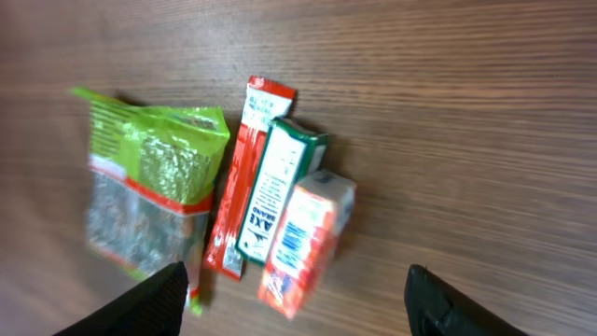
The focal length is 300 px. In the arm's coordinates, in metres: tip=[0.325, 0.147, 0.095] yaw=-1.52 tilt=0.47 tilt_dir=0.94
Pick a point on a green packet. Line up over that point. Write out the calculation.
Green packet: pixel (295, 145)
Where the gripper would land: (342, 219)
Gap right in the image ≈ -0.032 m
Gap up in the image ≈ 0.037 m
Image right, in the arm's axes = (cos(yaw), sin(yaw)) = (cos(-1.52), sin(-1.52)) = (0.051, -0.999)
Image up, in the arm's axes = (-sin(yaw), cos(yaw)) = (0.999, 0.051)
Move = gap right × image right + gap up × image up = -0.032 × (0.051, -0.999) + 0.037 × (0.999, 0.051) = (0.035, 0.034) m
New position = tip + move = (0.325, 0.147) + (0.035, 0.034) = (0.360, 0.181) m
Length of the move = √(0.035² + 0.034²) = 0.049 m
Lined up before moving (within 0.02 m)? 0.049 ≥ 0.02, so no
